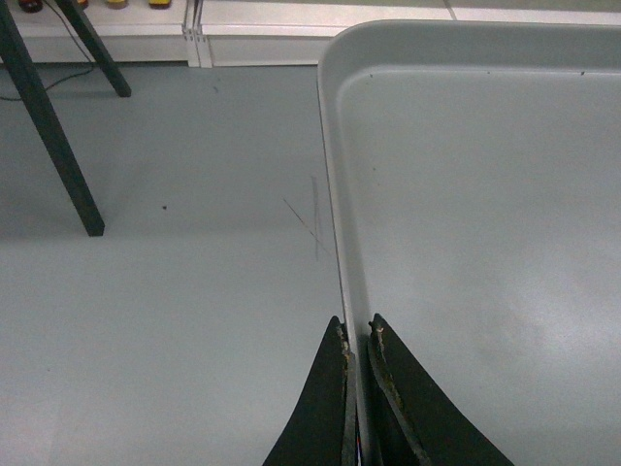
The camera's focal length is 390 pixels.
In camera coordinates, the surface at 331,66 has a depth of 6 in.
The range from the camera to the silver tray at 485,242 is 5 in.
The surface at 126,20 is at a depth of 50 in.
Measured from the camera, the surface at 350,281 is 4 in away.
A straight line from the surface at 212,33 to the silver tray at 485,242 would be 55 in long.
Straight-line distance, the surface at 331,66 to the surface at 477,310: 4 in.
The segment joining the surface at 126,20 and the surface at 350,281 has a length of 59 in.
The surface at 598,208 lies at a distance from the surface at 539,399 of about 3 in.
